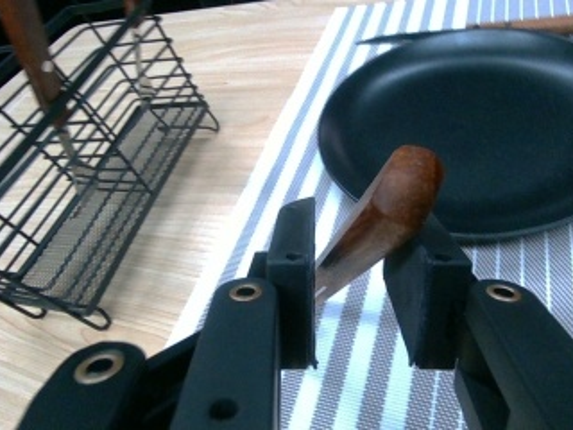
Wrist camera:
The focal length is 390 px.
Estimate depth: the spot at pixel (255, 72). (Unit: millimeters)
The camera is 430 millimeters from the spot at pixel (255, 72).
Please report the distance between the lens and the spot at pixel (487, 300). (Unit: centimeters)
Maybe 6.6 centimeters.
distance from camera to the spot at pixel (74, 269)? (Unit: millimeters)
Its depth is about 318 millimeters.
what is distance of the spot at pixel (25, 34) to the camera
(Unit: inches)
About 7.4 inches.
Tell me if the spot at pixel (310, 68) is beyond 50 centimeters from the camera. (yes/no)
no
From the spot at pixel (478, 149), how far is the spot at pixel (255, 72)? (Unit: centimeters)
Somewhere around 26.2 centimeters.
